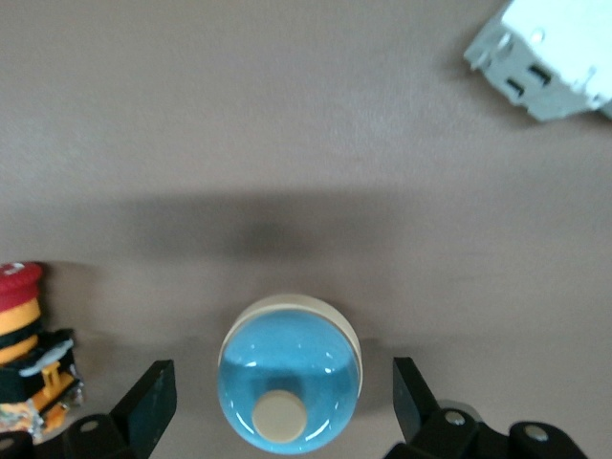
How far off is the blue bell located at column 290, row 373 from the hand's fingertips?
1.1 inches.
